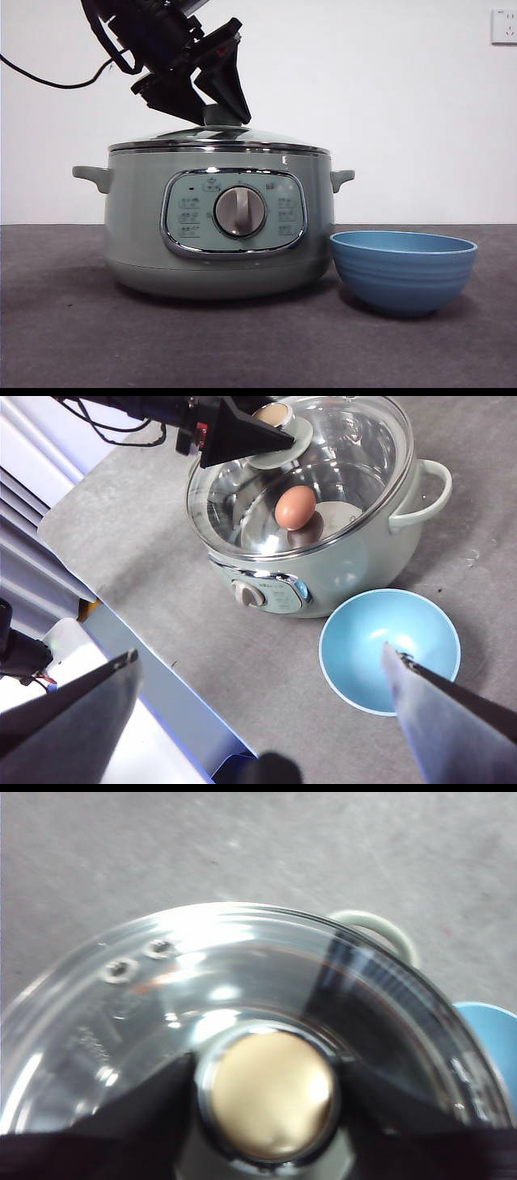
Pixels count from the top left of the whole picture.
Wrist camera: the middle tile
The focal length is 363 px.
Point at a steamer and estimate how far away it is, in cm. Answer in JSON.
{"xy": [339, 558], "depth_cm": 32.2}
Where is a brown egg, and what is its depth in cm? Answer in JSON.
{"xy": [296, 506], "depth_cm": 41.2}
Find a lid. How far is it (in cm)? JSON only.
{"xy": [356, 452], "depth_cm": 40.1}
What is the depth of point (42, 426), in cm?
124.5
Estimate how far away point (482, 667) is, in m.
0.34
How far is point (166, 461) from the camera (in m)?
0.72
